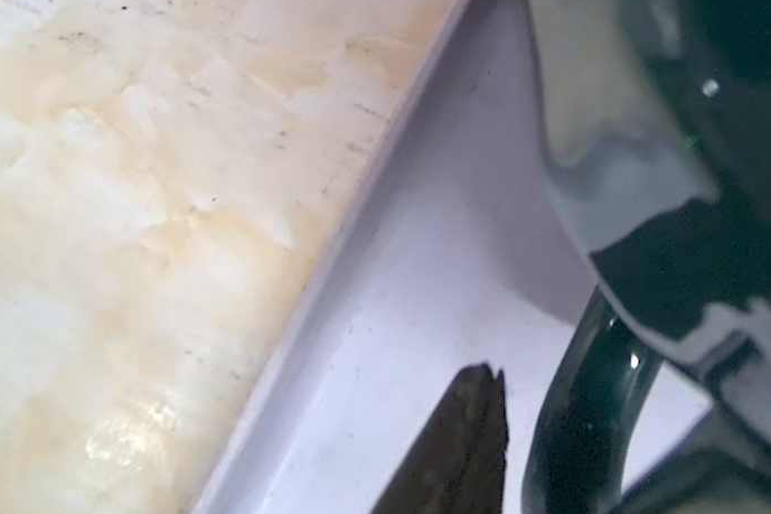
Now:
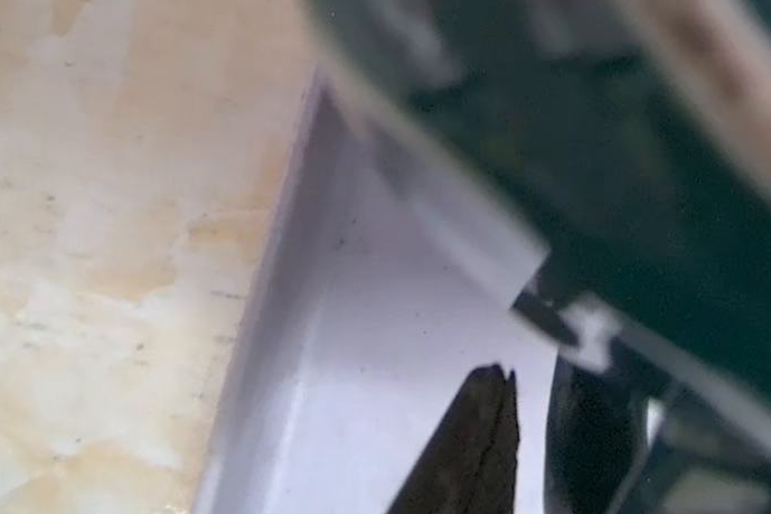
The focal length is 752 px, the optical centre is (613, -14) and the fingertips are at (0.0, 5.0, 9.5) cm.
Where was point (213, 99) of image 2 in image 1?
out of view
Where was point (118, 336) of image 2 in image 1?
[266, 119]
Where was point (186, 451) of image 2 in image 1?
[301, 236]
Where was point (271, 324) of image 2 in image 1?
[403, 141]
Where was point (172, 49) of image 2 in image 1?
out of view
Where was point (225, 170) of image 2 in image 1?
[387, 1]
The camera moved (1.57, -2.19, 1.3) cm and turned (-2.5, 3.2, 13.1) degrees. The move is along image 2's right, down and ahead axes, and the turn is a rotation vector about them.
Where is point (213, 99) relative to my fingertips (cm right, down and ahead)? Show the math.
In image 1: out of view, so can't triangulate
Estimated depth ≈ 12.6 cm
Right of the camera = (x - centre x) * depth / focal length = (213 - 613) * 12.6 / 752 = -6.7 cm
Down from the camera = (y - centre y) * depth / focal length = (99 - (-14)) * 12.6 / 752 = 1.9 cm
Offset = (right, down, depth) - fingertips = (-6.7, 1.9, 12.6) - (0.0, 5.0, 9.5) = (-6.7, -3.1, 3.1) cm
Between the fingers? no
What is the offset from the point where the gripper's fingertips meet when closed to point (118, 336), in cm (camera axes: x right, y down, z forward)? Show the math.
In image 1: (266, 119)
Lens distortion: small
With the camera's turn undone = (266, 119) rotated by (2.5, -3.2, -13.1) degrees = (254, 170)
Disparity in y = 170 - 336 = -166 px
Pixels from centre = 170 - (-14) = 184 px
Depth = (focal length * move down - pixels from centre * move ahead) / disparity = (752 * (-2.19) - 184 * 1.3) / (-166) = (-1646.88 - 239.2) / (-166) = -1886.08 / (-166) = 11.4 cm
Right of the camera ≈ -7.5 cm
Down from the camera ≈ 5.0 cm
Offset = (right, down, depth) - fingertips = (-7.5, 5.0, 11.4) - (0.0, 5.0, 9.5) = (-7.5, 0.0, 1.9) cm
Between the fingers? no
